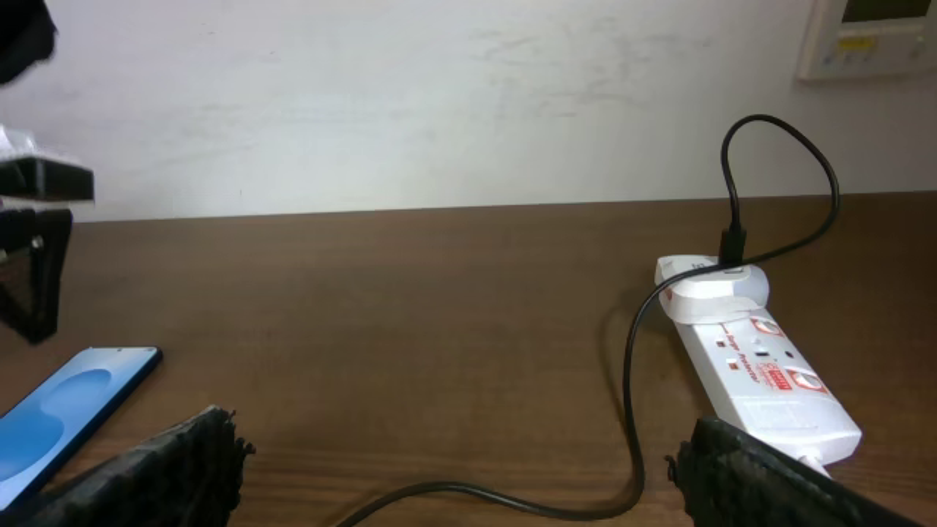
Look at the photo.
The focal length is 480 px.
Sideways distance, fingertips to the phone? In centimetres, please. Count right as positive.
-28.6
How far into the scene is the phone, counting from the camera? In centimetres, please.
32.4
